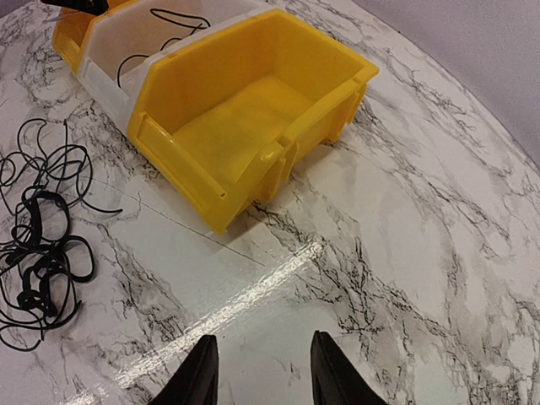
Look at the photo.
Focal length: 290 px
- So how far away from us is the yellow bin at [233, 107] in this picture, in millimeters? Leave out the unit.
= 274
- In end-effector terms, how much left/right and up/down until the tool tip points at the yellow bin at [233, 107], in millimeters?
= left by 29, up by 49
